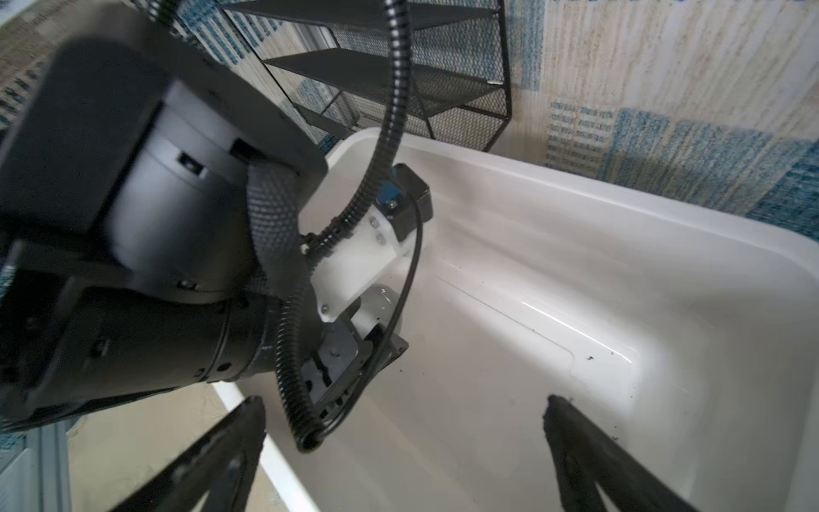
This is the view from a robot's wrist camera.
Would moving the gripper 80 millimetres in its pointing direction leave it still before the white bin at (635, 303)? Yes.
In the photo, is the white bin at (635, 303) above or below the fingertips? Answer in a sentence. The white bin at (635, 303) appears above the fingertips in the photo.
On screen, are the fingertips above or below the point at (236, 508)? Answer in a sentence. The fingertips appear above the point at (236, 508) in the picture.
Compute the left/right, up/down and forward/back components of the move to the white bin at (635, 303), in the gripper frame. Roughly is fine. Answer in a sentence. It's 174 millimetres right, 41 millimetres down and 112 millimetres forward in the gripper's frame.
